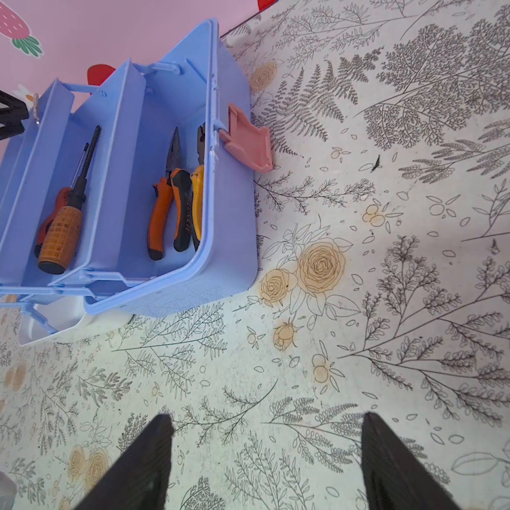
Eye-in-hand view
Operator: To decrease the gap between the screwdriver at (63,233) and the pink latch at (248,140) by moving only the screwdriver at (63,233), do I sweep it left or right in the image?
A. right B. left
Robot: A
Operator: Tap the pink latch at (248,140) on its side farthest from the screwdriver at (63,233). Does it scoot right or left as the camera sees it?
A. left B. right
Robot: A
